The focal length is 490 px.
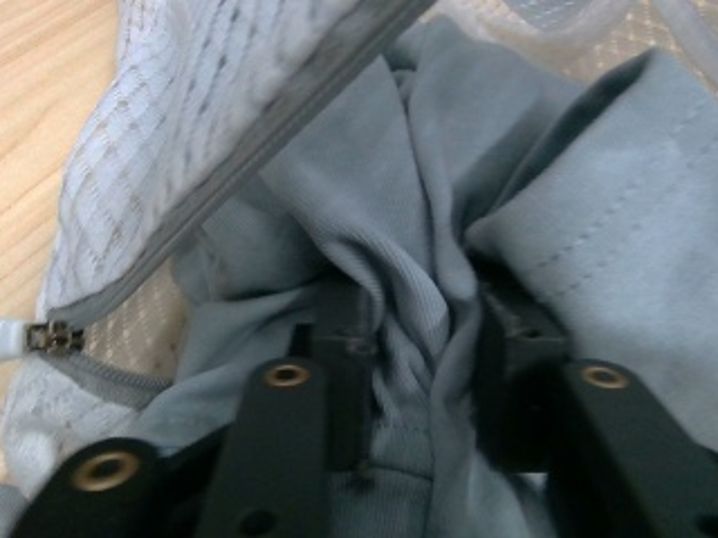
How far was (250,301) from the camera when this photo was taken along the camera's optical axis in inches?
4.29

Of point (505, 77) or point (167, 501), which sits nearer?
point (167, 501)

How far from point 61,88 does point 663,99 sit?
0.19 metres

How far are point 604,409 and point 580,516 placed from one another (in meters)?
0.01

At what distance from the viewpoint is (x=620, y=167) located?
86 mm

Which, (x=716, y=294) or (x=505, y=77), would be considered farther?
(x=505, y=77)

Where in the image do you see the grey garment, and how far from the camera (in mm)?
(663, 256), 85 mm

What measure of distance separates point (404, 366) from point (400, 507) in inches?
0.98

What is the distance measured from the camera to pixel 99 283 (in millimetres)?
115

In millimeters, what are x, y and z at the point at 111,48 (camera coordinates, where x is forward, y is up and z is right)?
(191, 86, -96)

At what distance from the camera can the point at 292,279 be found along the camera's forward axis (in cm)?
11.0

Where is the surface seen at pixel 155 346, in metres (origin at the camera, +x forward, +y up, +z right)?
(0.136, -0.021, -0.056)

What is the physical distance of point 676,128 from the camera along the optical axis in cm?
8.7

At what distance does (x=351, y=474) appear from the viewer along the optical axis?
0.08 m

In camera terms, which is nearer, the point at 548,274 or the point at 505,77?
the point at 548,274

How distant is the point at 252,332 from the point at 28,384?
0.05 m

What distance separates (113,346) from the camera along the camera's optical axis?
0.13 meters

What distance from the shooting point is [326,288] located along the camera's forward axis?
0.10 m
